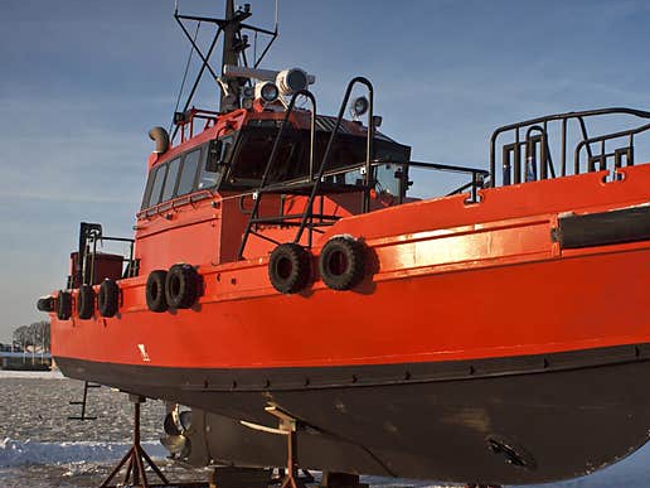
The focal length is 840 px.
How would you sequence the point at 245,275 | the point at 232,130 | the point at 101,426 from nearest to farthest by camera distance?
the point at 245,275, the point at 232,130, the point at 101,426

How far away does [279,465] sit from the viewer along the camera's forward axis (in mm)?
8935

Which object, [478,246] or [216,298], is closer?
[478,246]

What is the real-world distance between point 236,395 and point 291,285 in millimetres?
1725

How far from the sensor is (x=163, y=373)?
8833 millimetres

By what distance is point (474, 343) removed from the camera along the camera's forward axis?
5.70 metres

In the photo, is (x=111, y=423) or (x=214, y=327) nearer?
(x=214, y=327)

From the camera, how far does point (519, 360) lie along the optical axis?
5.51 meters

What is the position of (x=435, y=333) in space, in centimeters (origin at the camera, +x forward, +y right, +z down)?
(588, 78, 63)

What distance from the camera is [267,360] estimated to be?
7.21 metres

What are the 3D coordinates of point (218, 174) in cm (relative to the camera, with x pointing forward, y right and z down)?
(883, -109, -71)

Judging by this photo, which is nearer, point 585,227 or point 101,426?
point 585,227

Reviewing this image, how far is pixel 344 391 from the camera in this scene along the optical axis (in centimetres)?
666

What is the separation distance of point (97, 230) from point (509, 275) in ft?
27.2

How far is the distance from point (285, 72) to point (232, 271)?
213cm

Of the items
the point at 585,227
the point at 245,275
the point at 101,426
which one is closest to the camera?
the point at 585,227

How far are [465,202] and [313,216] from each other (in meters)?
1.65

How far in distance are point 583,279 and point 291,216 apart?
278 cm

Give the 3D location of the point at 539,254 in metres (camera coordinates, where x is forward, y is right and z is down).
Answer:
(5.34, 1.39, 0.06)

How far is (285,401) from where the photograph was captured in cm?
732

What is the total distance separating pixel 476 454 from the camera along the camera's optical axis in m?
6.43

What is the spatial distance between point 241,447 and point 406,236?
14.4 feet

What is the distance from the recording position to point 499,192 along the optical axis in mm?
5704
